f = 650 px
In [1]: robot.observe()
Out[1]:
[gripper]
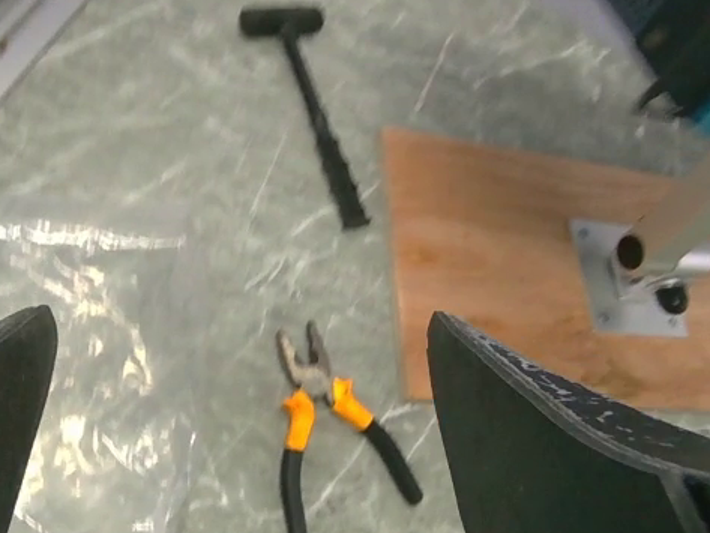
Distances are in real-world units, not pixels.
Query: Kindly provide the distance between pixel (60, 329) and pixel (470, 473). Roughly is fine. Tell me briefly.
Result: Just about 34 centimeters.
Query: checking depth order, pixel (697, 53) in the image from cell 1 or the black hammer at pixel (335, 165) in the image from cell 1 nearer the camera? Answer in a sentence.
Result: Pixel (697, 53) in the image from cell 1 is the nearer one.
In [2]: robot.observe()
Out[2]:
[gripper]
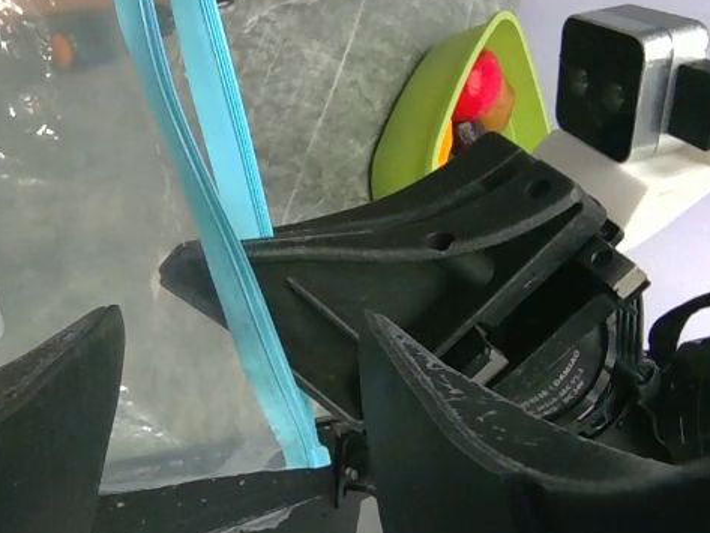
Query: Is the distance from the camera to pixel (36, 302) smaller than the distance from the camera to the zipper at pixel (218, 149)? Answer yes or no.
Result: no
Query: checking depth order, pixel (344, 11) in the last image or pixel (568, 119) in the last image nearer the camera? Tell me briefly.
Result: Going with pixel (568, 119) in the last image.
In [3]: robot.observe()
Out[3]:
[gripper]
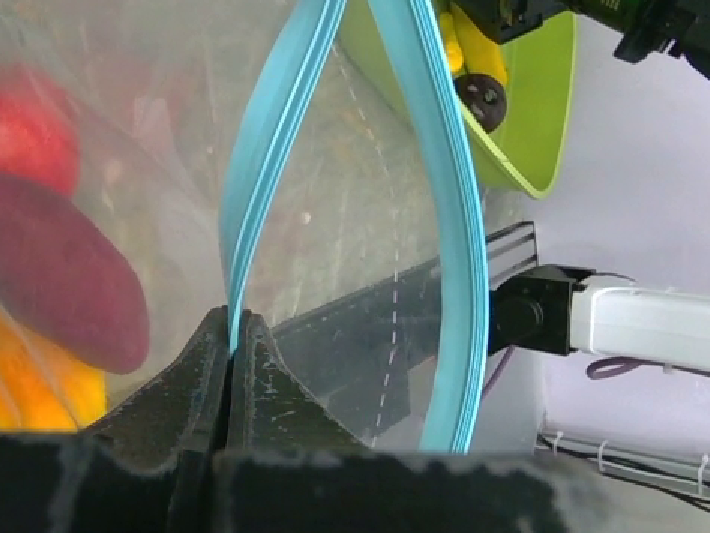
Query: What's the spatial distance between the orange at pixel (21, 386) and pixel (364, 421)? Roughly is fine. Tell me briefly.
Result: It comes to 34 centimeters.
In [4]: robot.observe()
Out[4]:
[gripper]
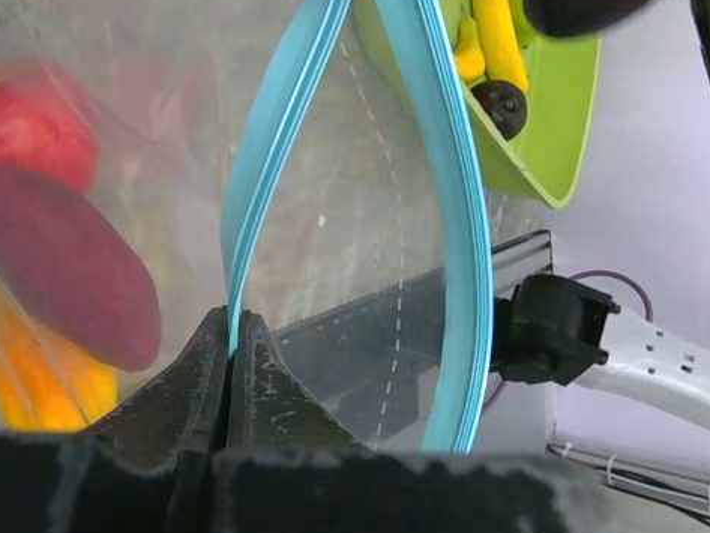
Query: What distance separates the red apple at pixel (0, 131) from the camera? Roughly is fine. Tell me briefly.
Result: 26 centimeters or so.
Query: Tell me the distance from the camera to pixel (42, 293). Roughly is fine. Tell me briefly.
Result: Depth: 26 centimeters.
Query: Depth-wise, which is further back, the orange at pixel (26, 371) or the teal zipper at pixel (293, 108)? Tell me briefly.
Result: Probably the orange.
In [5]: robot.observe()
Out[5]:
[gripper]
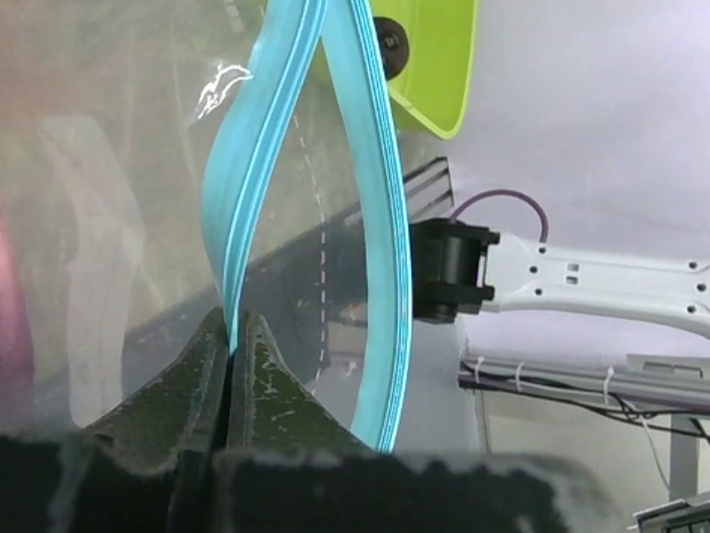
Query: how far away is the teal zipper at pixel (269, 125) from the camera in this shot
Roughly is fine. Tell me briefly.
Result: Its depth is about 13 centimeters.
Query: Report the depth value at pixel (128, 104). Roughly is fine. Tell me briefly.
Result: It's roughly 41 centimeters from the lens.
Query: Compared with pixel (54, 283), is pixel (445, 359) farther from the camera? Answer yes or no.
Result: yes
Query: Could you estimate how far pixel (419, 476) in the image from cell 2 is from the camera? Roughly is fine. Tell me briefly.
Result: 9 centimeters.
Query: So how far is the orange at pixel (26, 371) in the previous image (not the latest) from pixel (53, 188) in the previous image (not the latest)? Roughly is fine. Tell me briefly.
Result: It's about 9 centimeters.
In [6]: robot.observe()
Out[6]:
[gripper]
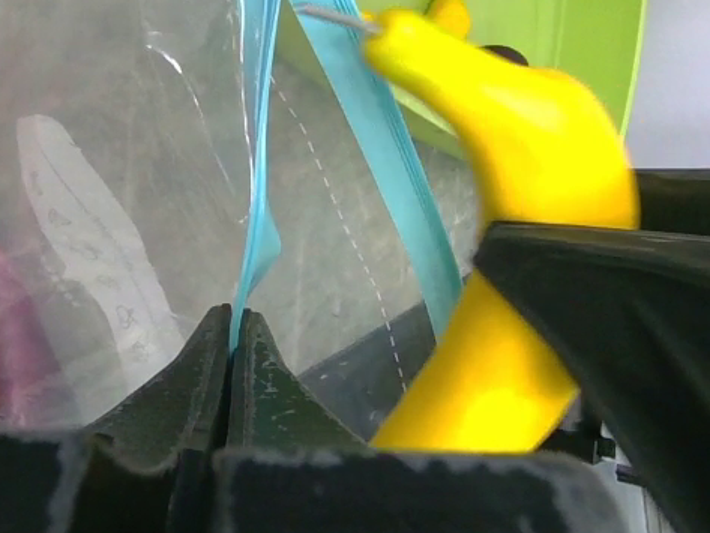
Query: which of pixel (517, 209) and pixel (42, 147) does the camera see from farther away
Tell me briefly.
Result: Pixel (42, 147) is the farther one.
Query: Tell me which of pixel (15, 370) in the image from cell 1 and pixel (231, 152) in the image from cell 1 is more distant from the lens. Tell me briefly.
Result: Pixel (231, 152) in the image from cell 1 is farther.
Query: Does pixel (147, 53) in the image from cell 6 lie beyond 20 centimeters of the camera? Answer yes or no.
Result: yes
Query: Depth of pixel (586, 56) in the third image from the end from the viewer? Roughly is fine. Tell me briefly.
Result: 76 centimeters from the camera.
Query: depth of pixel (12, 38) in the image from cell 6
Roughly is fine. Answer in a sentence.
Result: The camera is 30 centimeters from pixel (12, 38) in the image from cell 6.
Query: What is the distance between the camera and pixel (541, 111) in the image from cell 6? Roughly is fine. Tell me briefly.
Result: Depth: 14 centimeters.
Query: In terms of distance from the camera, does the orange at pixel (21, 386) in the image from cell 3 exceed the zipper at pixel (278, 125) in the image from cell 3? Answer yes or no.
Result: yes
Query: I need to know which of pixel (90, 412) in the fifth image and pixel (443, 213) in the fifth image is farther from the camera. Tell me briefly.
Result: Pixel (443, 213) in the fifth image, it's more distant.
